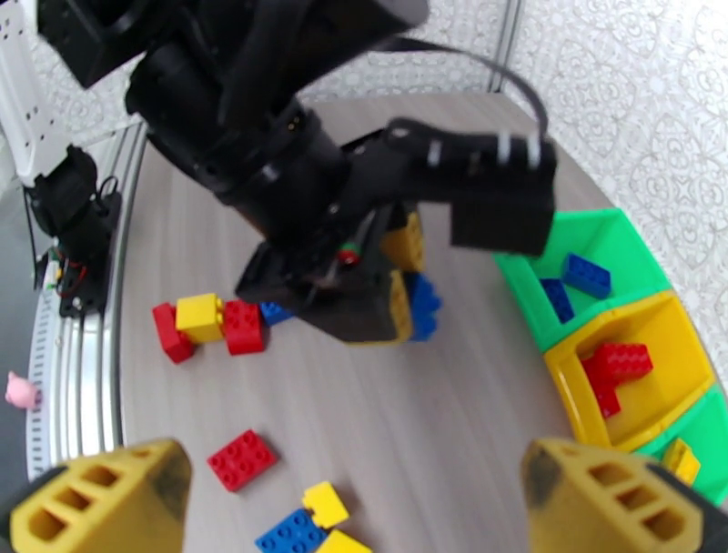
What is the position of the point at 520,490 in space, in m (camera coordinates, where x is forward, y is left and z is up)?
(0.263, -0.137, -0.179)

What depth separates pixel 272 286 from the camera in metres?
0.163

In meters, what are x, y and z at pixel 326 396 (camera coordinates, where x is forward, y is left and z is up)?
(0.312, 0.029, -0.098)

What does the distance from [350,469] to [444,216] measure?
0.304m

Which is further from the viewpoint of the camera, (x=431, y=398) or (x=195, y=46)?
(x=431, y=398)

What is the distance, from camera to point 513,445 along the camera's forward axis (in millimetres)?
288

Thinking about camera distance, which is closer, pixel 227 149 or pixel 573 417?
pixel 227 149

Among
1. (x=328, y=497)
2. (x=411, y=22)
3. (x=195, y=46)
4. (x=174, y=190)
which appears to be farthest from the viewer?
(x=174, y=190)

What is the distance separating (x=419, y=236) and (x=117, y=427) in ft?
1.016

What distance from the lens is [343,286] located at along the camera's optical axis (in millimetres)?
162

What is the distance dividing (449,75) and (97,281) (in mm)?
741

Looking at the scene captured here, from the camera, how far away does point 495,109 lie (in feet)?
2.090

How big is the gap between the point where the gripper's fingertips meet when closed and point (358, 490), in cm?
21.0

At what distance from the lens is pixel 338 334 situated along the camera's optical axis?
0.209 m

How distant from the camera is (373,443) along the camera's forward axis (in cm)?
28.9

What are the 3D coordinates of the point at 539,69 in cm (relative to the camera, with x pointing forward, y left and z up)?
(60.1, -35.8, 42.1)

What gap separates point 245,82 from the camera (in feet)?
0.302

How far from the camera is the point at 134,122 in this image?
571 mm

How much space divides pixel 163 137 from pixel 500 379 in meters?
0.323

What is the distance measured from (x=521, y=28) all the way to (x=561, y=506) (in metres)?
0.833

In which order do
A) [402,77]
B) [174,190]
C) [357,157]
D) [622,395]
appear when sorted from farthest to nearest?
[402,77] > [174,190] > [622,395] > [357,157]

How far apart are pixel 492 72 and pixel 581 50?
0.819 ft

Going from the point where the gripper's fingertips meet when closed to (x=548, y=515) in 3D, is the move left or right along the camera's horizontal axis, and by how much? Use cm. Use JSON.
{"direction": "right", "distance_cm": 4.6}

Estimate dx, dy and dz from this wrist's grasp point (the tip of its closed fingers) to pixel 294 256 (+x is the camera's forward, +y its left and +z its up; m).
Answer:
(0.073, 0.031, 0.059)

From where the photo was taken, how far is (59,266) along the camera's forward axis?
361 millimetres

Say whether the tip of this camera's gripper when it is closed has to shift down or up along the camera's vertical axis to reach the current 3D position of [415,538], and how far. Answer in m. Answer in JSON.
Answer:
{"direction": "down", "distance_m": 0.153}

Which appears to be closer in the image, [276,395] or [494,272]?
[276,395]
